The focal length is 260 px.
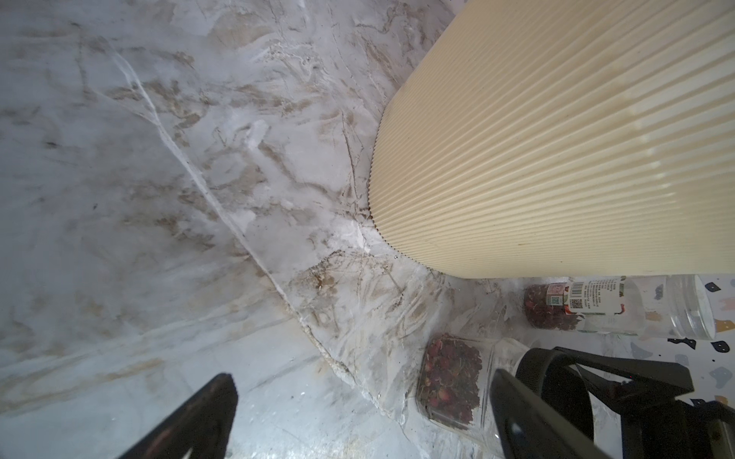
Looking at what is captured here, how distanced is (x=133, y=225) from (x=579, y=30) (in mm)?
264

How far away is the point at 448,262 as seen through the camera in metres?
0.271

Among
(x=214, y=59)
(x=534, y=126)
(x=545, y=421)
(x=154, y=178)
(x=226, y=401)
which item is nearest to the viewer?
(x=545, y=421)

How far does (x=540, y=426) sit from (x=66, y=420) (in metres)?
0.224

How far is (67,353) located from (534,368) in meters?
0.303

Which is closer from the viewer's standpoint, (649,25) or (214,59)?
(649,25)

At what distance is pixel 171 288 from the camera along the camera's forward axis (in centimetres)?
17.4

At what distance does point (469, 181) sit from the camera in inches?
6.67

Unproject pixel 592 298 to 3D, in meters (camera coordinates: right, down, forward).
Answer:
(0.289, 0.070, 0.325)

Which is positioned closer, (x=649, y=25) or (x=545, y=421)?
(x=545, y=421)

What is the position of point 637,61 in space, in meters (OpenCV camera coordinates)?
(0.105, -0.064, 0.099)

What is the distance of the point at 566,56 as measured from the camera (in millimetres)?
118

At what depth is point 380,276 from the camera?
0.264 meters

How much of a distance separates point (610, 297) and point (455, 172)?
0.960 ft

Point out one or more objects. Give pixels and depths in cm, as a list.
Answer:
- squat jar (449,378): 23.8 cm

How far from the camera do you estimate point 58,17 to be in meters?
0.169

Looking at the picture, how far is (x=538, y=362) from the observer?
0.200 meters

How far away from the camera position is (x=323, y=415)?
21.0 centimetres
